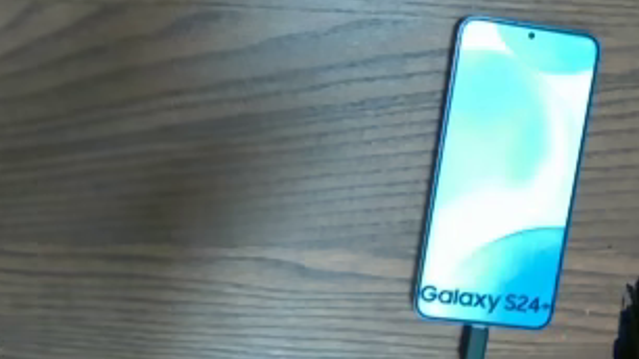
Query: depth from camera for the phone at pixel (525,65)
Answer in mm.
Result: The depth is 343 millimetres.
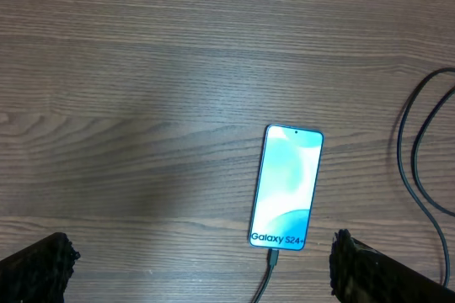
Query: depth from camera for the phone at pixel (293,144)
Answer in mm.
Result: The depth is 343 millimetres.
